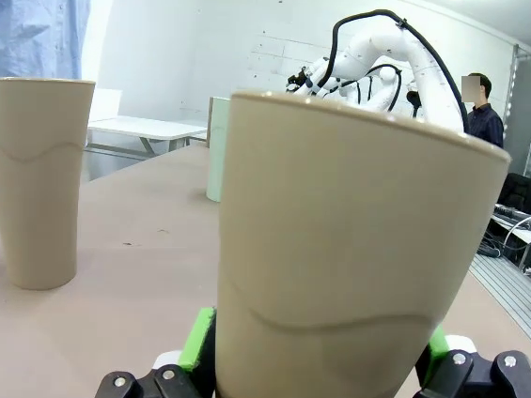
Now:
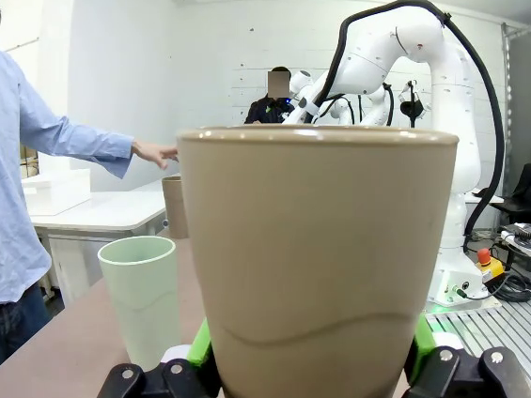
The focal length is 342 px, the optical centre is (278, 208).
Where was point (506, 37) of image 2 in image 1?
[516, 57]
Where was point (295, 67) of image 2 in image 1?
[313, 43]
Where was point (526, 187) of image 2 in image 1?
[507, 194]
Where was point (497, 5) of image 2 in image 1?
[512, 28]
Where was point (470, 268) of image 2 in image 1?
hidden
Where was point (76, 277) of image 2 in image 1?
hidden
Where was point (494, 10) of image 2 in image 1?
[510, 32]
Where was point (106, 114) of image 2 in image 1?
[136, 50]
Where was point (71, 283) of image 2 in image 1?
hidden
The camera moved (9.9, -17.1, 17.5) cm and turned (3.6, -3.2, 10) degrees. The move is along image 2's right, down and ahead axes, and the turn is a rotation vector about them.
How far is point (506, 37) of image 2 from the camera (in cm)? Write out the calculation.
Same point in image 1: (516, 57)
Lens distortion: too large to triangulate
Depth ≈ 336.4 cm
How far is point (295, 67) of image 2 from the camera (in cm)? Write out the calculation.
Same point in image 1: (313, 43)
Lens distortion: too large to triangulate
Depth ≈ 326.4 cm
